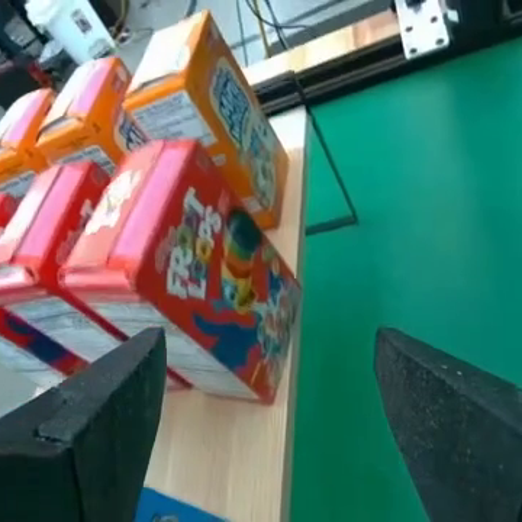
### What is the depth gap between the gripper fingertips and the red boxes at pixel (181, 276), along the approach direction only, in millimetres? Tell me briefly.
Still 77 millimeters.

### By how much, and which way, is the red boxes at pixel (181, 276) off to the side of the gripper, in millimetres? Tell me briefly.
29 millimeters to the left, roughly.

